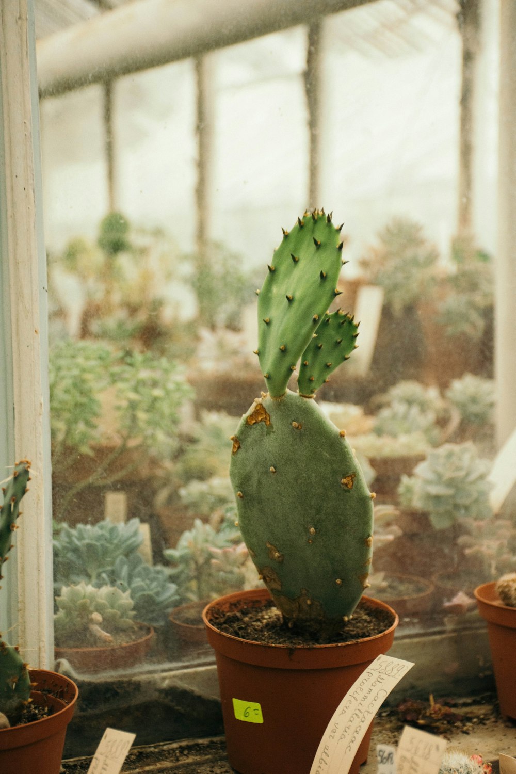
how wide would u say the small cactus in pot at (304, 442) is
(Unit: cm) ~8.2 centimetres.
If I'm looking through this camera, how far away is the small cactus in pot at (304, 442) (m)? ~0.793 metres.
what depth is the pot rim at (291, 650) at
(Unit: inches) ~31.3 inches.
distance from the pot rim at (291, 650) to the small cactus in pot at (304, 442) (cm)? ~14.9 centimetres.
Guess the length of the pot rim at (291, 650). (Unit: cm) ~13.2 centimetres.
